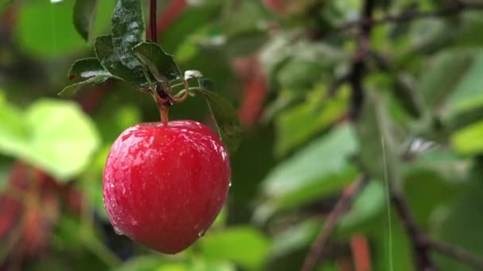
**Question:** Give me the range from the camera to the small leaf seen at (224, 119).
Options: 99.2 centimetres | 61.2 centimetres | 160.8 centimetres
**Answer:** 61.2 centimetres

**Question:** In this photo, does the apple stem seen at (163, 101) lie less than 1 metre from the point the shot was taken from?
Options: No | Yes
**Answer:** Yes

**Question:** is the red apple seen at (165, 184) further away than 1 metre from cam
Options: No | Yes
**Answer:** No

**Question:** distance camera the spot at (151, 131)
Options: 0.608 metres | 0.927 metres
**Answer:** 0.608 metres

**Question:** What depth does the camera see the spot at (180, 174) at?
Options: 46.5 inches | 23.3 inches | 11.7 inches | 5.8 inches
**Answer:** 23.3 inches

